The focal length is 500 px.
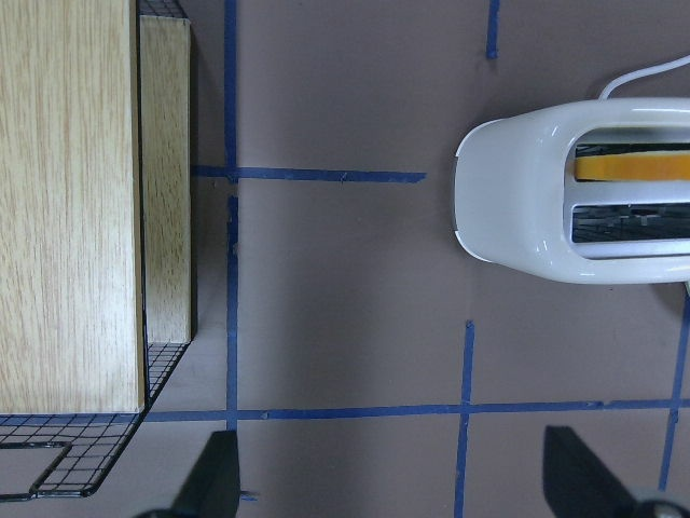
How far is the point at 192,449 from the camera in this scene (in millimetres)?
496

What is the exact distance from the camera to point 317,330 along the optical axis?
49.5 cm

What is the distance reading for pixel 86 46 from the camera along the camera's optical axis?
276 mm

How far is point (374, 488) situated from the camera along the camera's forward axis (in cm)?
52.6

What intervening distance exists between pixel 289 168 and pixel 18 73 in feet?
0.762

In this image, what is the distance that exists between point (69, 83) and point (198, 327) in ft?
0.854

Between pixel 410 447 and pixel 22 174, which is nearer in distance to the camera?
pixel 22 174

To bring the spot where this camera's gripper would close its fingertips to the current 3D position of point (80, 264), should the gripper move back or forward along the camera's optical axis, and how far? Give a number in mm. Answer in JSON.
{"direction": "forward", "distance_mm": 130}

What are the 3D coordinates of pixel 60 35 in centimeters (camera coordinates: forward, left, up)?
(27.4, 16.0, 12.3)

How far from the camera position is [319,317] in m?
0.493

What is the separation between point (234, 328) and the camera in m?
0.484

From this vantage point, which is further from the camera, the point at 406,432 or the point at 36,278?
the point at 406,432

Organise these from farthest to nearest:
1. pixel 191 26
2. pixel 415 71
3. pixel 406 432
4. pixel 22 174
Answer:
pixel 406 432, pixel 415 71, pixel 191 26, pixel 22 174

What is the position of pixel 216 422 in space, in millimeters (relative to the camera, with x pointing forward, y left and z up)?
(496, 133, -163)

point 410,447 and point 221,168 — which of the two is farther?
point 410,447

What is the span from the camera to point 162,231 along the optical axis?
45.0cm

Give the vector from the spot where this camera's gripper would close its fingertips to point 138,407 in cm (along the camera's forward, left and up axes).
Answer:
(14.5, 14.2, -3.3)

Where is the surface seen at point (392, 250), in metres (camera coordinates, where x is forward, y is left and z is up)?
(0.492, -0.043, 0.007)

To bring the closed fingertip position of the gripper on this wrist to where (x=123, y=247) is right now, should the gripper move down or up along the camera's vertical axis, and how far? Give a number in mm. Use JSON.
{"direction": "up", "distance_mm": 65}

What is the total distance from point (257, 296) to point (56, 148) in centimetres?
23.7

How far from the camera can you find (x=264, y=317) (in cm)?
48.6

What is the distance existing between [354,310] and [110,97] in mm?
293

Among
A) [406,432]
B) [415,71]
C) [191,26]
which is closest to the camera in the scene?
[191,26]

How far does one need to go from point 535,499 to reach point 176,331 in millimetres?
426

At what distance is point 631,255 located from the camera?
1.155 ft

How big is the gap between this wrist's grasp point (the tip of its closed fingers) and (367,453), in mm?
388

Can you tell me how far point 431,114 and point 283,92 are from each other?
0.142m
